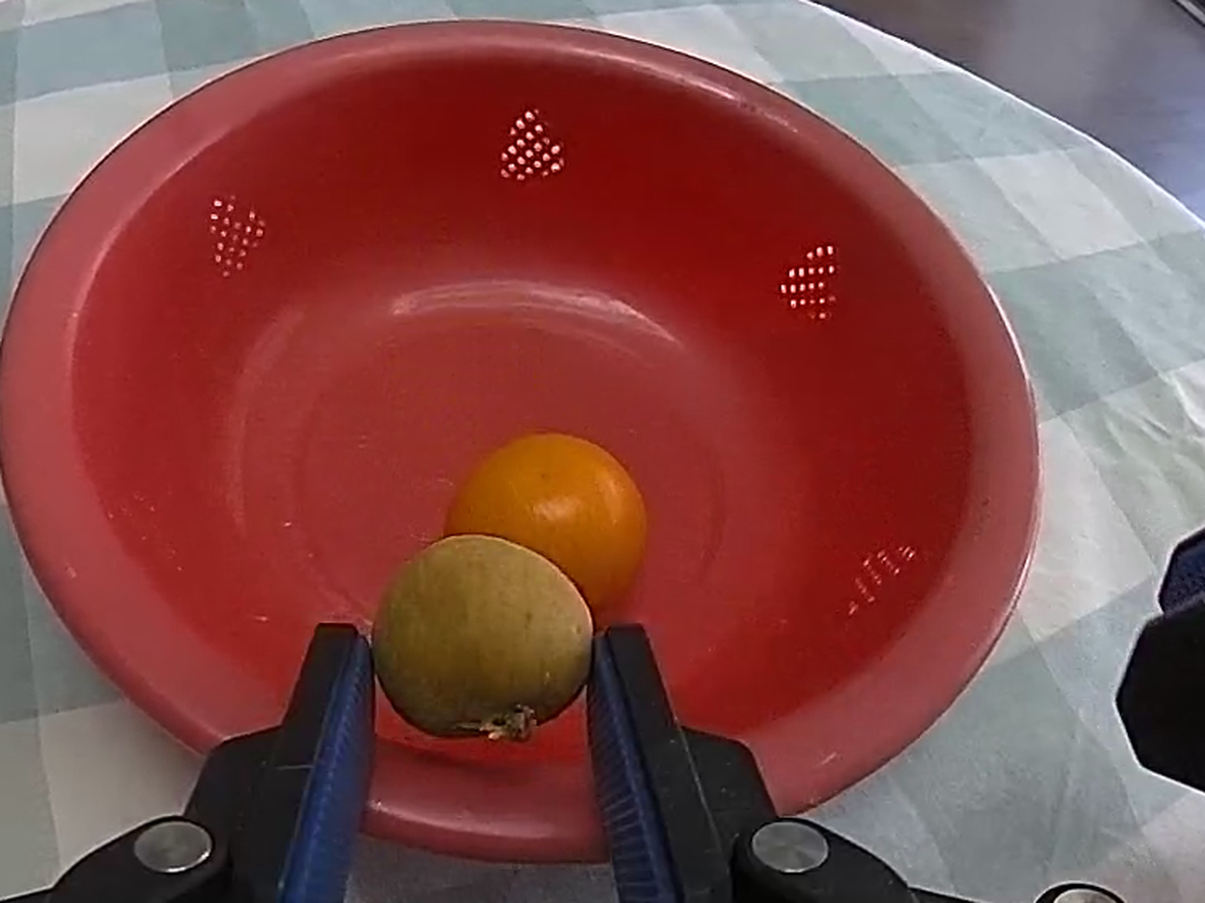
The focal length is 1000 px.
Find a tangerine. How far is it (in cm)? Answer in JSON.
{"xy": [556, 496], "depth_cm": 17.7}
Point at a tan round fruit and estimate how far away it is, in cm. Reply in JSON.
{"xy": [485, 634], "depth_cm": 11.4}
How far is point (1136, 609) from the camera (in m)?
0.21
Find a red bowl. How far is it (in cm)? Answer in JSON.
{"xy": [360, 263], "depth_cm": 24.6}
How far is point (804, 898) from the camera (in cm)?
7.1
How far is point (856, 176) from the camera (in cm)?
21.5
